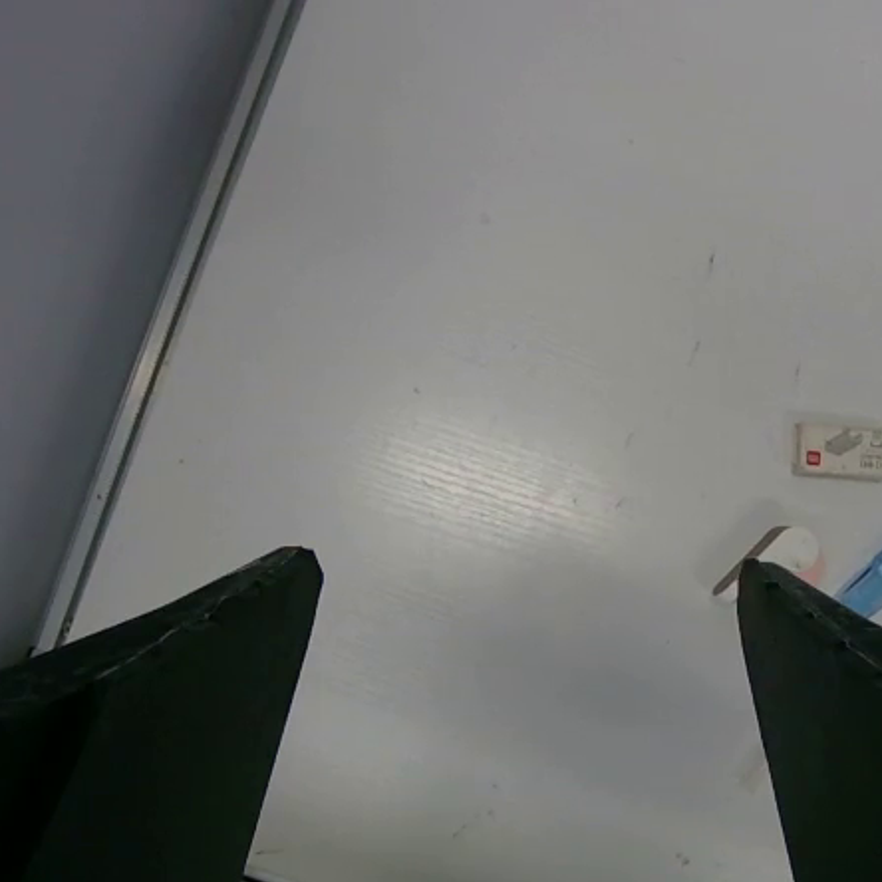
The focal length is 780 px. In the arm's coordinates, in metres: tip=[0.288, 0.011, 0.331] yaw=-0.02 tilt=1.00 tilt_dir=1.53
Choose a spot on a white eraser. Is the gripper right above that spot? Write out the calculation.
White eraser: at (853, 451)
Going straight down, the gripper lands at: (528, 575)
Offset right in the picture ≈ 0.192 m
Offset up in the picture ≈ 0.075 m
Picture right, in the arm's axes = (cos(yaw), sin(yaw)) = (cos(-0.02), sin(-0.02)) = (1.000, -0.020)
Picture up, in the arm's axes = (-sin(yaw), cos(yaw)) = (0.020, 1.000)
Move = offset right × picture right + offset up × picture up = 0.192 × (1.000, -0.020) + 0.075 × (0.020, 1.000) = (0.194, 0.071) m
Goal = tip + move = (0.288, 0.011) + (0.194, 0.071) = (0.482, 0.082) m
Length of the move = √(0.194² + 0.071²) = 0.207 m
Lined up (within 0.02 m)? 0.207 ≥ 0.02, so no
